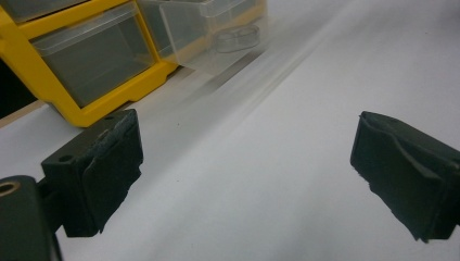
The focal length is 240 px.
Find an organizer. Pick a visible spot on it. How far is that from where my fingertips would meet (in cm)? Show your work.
Where the fingertips would meet: pixel (251, 134), depth ≈ 11.2 cm
Organizer: pixel (219, 28), depth ≈ 24.9 cm
Ahead = object depth - fingertip depth = 24.9 - 11.2 = 13.7 cm
Right of the fingertips ≈ -2.1 cm
Down from the fingertips ≈ -11.0 cm
Straight-line distance = √(ahead² + right² + down²) = √(13.7² + (-2.1)² + (-11.0)²) = 17.7 cm
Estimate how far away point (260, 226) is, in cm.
15.5
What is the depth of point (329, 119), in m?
0.219
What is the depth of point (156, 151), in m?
0.230
